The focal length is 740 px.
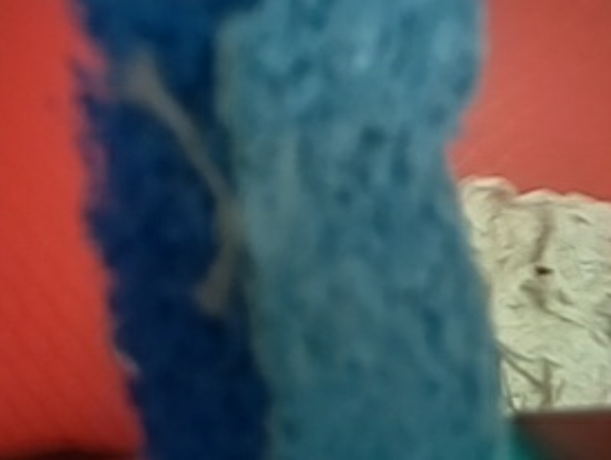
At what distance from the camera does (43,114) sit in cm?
24.3

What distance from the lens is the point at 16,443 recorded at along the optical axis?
0.24 m

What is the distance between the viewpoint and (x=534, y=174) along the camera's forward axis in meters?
0.24

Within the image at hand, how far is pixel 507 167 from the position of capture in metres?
0.24

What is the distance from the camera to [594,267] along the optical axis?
22.0cm

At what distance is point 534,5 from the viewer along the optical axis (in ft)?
0.78

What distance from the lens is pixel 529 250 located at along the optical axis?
0.22 m

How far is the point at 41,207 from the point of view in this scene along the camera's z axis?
244 millimetres
